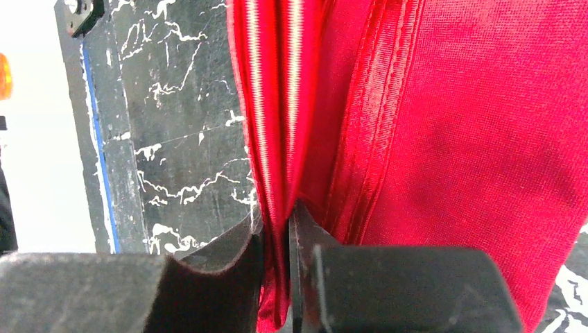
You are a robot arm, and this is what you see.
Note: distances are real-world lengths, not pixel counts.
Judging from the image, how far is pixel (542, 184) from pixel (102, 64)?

approx 0.333 m

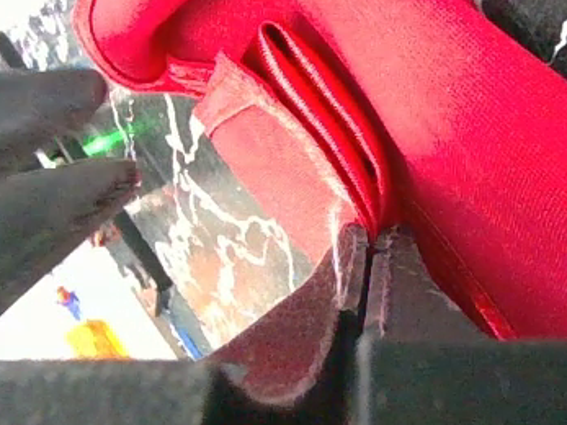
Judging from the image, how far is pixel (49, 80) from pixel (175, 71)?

approx 0.030 m

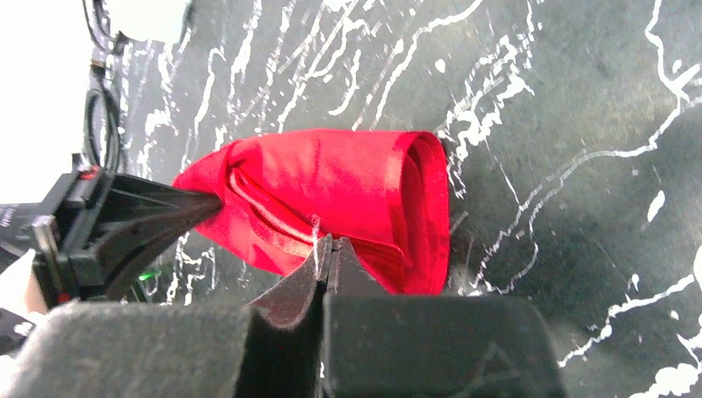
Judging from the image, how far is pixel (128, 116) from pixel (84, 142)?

approx 0.219 m

